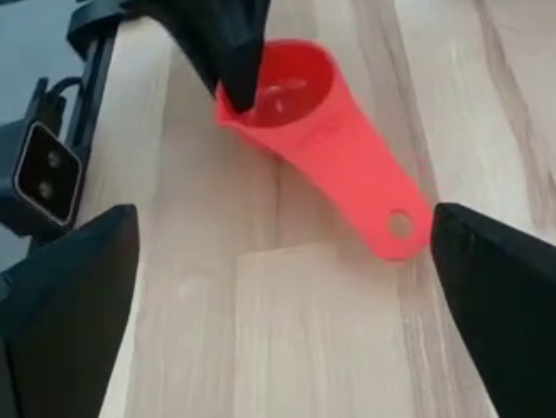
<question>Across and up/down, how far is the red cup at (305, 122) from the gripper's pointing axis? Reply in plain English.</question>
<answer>It's 2.2 centimetres right and 2.4 centimetres down in the gripper's frame.</answer>
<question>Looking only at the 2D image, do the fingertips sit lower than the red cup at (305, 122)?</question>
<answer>Yes.</answer>
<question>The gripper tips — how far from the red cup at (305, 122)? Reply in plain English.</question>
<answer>Around 13.5 centimetres, I'd say.</answer>
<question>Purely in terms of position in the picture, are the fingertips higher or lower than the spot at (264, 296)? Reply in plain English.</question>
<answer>The fingertips are higher in the picture.</answer>
